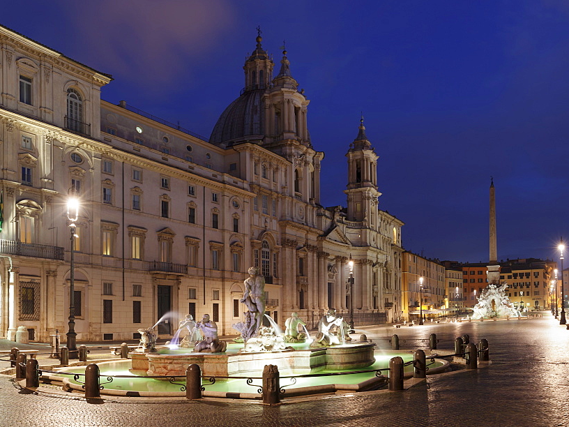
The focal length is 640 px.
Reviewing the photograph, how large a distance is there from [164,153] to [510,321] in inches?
1624

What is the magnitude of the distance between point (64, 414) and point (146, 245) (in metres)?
35.1

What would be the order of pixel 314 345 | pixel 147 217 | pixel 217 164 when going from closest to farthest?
pixel 314 345
pixel 147 217
pixel 217 164

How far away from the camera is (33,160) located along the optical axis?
1526 inches

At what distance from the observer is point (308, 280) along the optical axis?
231ft

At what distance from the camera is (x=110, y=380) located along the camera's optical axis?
16468 mm

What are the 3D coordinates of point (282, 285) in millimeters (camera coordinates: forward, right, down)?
(65049, -176, 7245)

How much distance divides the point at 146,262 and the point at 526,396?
1440 inches

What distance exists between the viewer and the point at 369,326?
250 ft

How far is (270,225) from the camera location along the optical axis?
2497 inches

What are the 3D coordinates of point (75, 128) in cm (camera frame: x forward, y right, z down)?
(4238, -1370, -560)

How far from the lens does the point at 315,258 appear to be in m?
73.2

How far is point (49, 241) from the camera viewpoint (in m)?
39.1

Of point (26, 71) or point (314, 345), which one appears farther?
point (26, 71)

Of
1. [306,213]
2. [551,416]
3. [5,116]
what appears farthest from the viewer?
[306,213]

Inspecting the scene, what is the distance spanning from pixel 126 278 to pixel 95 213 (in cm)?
533

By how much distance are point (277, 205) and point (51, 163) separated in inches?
1137

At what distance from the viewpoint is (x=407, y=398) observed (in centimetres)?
1427

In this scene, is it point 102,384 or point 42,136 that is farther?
point 42,136

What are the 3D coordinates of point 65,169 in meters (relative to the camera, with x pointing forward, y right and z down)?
(40.85, -13.87, -2.76)

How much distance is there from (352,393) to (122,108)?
38913mm

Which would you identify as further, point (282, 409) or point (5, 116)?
point (5, 116)

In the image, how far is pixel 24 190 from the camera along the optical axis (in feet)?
125
